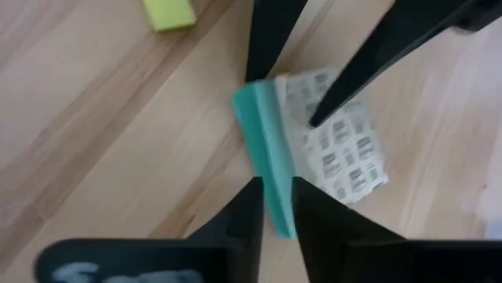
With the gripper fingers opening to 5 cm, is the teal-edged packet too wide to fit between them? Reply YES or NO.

NO

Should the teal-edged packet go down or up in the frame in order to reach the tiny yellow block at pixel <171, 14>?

up

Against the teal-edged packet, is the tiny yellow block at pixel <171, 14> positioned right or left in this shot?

left

